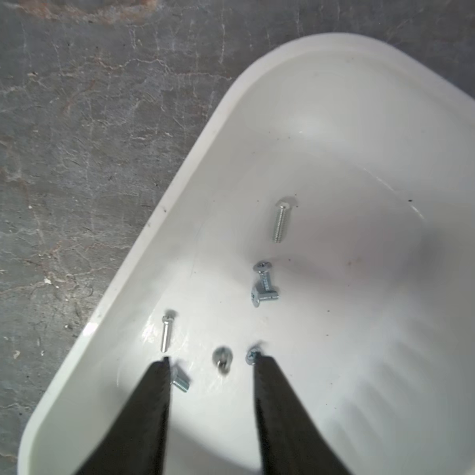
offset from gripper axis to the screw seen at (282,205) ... 4 cm right, then 3 cm up
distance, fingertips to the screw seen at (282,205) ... 10 cm
